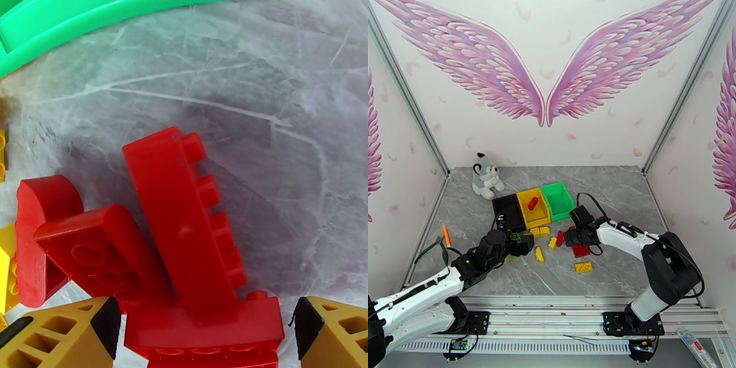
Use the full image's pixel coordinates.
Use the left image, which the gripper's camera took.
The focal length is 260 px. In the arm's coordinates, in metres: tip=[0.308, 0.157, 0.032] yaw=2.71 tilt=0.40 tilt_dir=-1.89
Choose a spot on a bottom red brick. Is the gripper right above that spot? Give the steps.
Bottom red brick: pixel (162, 333)
Going straight down, the gripper lands at: (210, 312)
Offset right in the image ≈ -0.020 m
Offset up in the image ≈ -0.009 m
Image right, in the arm's axes = (cos(yaw), sin(yaw)) = (cos(2.71), sin(2.71)) = (-0.908, 0.418)
Image up, in the arm's axes = (-sin(yaw), cos(yaw)) = (-0.418, -0.908)
Move = offset right × image right + offset up × image up = -0.020 × (-0.908, 0.418) + (-0.009) × (-0.418, -0.908) = (0.022, 0.000) m
New position = tip + move = (0.308, 0.157) + (0.022, 0.000) = (0.330, 0.157) m
Length of the move = √(0.022² + 0.000²) = 0.022 m
Lined up (within 0.02 m)? 0.022 ≥ 0.02, so no
